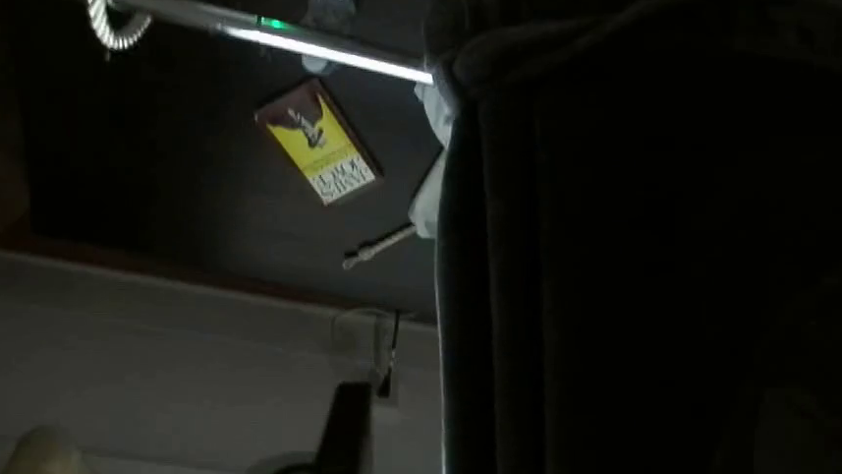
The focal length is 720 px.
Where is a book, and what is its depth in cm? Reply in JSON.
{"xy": [303, 119], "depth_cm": 106.2}
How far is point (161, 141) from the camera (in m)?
1.091
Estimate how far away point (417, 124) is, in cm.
106.4
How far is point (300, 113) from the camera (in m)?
1.055
